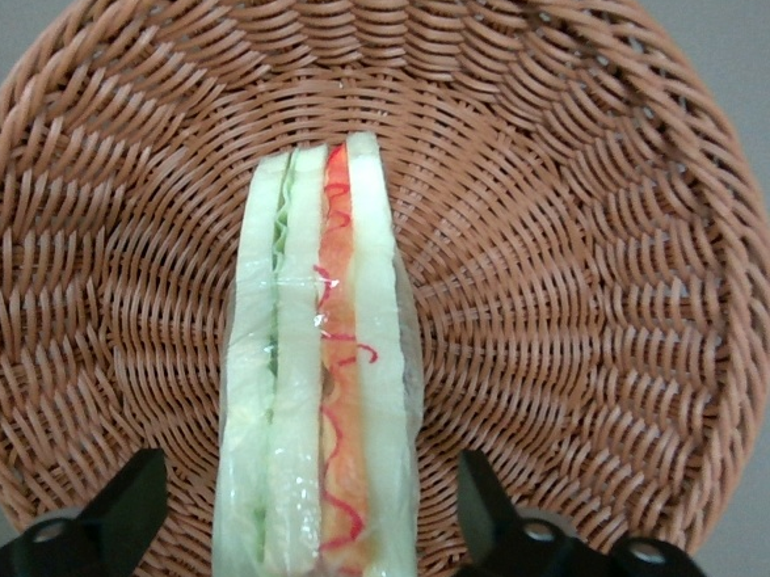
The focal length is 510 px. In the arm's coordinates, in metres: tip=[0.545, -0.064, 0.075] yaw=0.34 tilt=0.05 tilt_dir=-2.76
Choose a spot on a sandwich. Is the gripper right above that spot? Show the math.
Sandwich: at (318, 408)
Spot straight below the gripper: (316, 459)
Gap right in the picture ≈ 0.005 m
Gap up in the picture ≈ 0.029 m
Picture right, in the arm's axes = (cos(yaw), sin(yaw)) = (cos(0.34), sin(0.34)) = (0.943, 0.333)
Picture up, in the arm's axes = (-sin(yaw), cos(yaw)) = (-0.333, 0.943)
Move = gap right * picture right + gap up * picture up = 0.005 * (0.943, 0.333) + 0.029 * (-0.333, 0.943) = (-0.005, 0.029) m
New position = tip + move = (0.545, -0.064) + (-0.005, 0.029) = (0.540, -0.035) m
Distance to move = sqrt((-0.005)^2 + 0.029^2) = 0.029 m
Lined up (within 0.02 m)? 0.029 >= 0.02, so no
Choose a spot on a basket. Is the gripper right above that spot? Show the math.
Basket: at (560, 238)
Spot straight below the gripper: (316, 459)
Gap right in the picture ≈ 0.095 m
Gap up in the picture ≈ 0.066 m
Picture right, in the arm's axes = (cos(yaw), sin(yaw)) = (cos(0.34), sin(0.34)) = (0.943, 0.333)
Picture up, in the arm's axes = (-sin(yaw), cos(yaw)) = (-0.333, 0.943)
Move = gap right * picture right + gap up * picture up = 0.095 * (0.943, 0.333) + 0.066 * (-0.333, 0.943) = (0.068, 0.094) m
New position = tip + move = (0.545, -0.064) + (0.068, 0.094) = (0.613, 0.030) m
Distance to move = sqrt(0.068^2 + 0.094^2) = 0.116 m
Lined up (within 0.02 m)? 0.116 >= 0.02, so no
